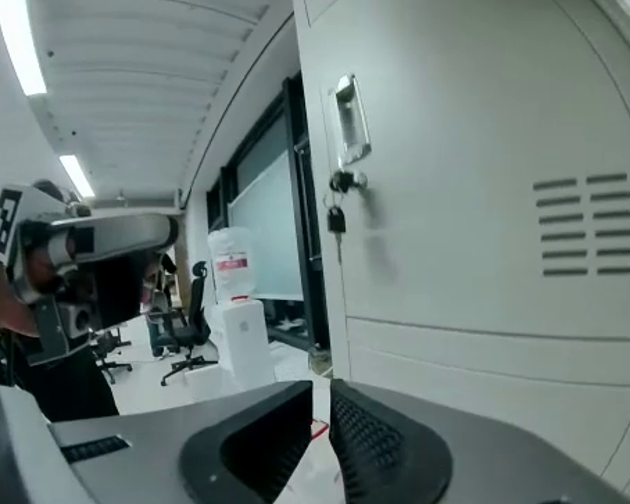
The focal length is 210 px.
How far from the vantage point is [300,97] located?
4.998 ft

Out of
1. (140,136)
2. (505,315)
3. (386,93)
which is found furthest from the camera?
(140,136)

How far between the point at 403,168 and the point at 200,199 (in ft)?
12.952

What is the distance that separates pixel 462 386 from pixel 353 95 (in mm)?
295

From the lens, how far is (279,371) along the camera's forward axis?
1332 millimetres

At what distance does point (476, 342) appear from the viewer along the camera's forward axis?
0.120 metres

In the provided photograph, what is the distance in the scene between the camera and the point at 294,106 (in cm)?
148.6

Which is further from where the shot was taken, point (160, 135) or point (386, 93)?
point (160, 135)

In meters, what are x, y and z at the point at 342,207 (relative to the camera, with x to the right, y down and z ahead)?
(0.028, -0.047, 0.221)

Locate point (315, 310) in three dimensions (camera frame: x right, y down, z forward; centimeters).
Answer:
(0.4, 39.9, 139.2)

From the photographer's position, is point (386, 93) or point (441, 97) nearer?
point (441, 97)

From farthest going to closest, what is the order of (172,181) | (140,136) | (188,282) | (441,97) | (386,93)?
(188,282) → (172,181) → (140,136) → (386,93) → (441,97)

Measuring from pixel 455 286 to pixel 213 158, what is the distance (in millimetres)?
3061

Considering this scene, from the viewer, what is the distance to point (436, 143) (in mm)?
142

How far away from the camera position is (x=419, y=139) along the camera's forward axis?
0.152m

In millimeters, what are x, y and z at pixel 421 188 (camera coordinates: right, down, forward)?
(83, -52, 154)

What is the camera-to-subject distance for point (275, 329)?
2.015m

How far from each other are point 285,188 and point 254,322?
3.544 feet

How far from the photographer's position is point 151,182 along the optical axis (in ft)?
10.256

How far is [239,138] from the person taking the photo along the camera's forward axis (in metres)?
2.203

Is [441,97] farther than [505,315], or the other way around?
[441,97]

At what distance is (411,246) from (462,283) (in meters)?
0.050

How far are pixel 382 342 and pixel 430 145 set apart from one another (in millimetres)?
178
